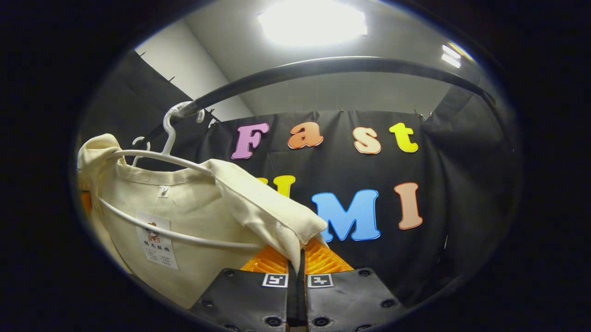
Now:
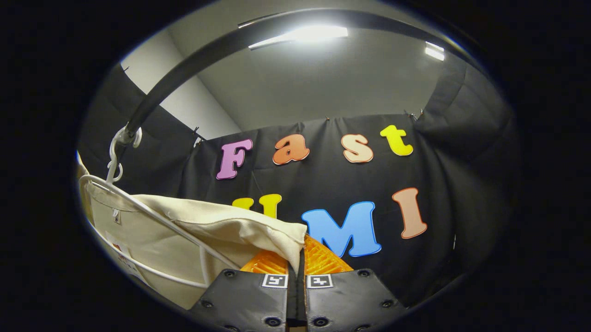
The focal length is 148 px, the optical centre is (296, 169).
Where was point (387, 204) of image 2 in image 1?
[389, 195]
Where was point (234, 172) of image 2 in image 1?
[250, 153]
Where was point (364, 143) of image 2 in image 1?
[374, 136]
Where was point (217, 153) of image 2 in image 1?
[232, 134]
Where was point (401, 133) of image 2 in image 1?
[409, 132]
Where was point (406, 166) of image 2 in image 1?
[410, 162]
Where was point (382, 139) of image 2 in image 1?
[390, 134]
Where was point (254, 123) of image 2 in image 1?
[267, 108]
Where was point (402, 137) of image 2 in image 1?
[409, 135]
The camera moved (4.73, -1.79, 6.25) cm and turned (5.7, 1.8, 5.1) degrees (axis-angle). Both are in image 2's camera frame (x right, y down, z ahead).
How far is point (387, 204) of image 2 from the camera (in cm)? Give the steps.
In image 1: (389, 195)
Lens distortion: too large to triangulate
Estimated depth ≈ 58.4 cm
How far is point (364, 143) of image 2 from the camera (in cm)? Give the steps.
In image 1: (374, 136)
Lens distortion: too large to triangulate
Estimated depth ≈ 81.4 cm
